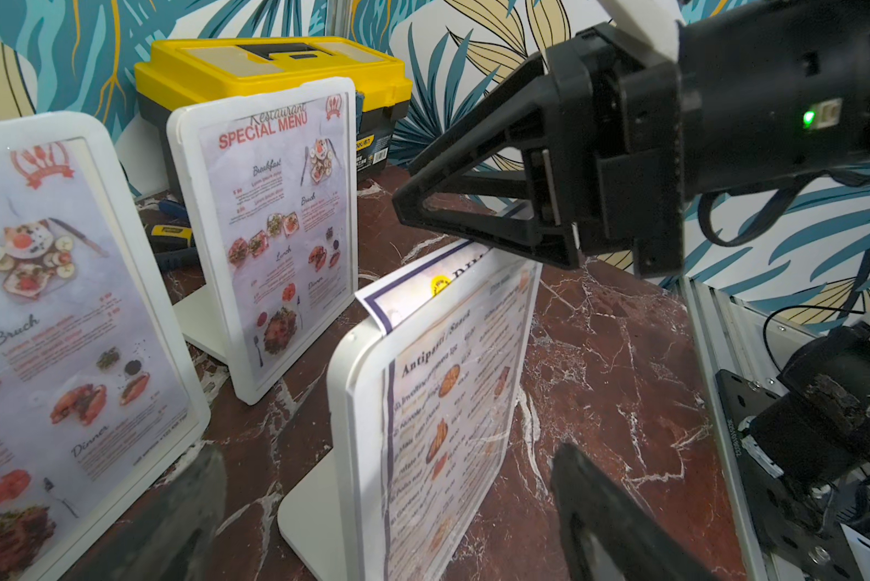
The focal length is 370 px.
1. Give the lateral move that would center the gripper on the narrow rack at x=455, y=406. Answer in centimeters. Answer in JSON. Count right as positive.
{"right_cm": 3.3}
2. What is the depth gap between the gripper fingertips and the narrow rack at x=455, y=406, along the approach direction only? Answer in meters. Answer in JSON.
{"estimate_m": 0.067}
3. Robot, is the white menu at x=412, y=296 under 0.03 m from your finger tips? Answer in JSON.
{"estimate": false}
